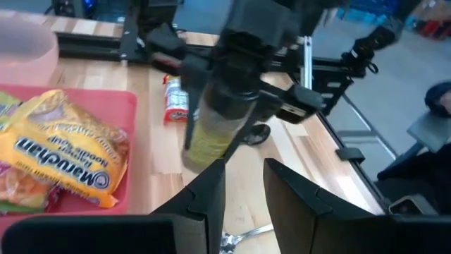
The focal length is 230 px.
By how much, and which way, is the jar @ (215, 123) off to the side of the gripper? Use cm.
=> 2.0 cm left
how far till the fingertips are even with the jar @ (215, 123)
Use cm.
=> Roughly 7.9 cm
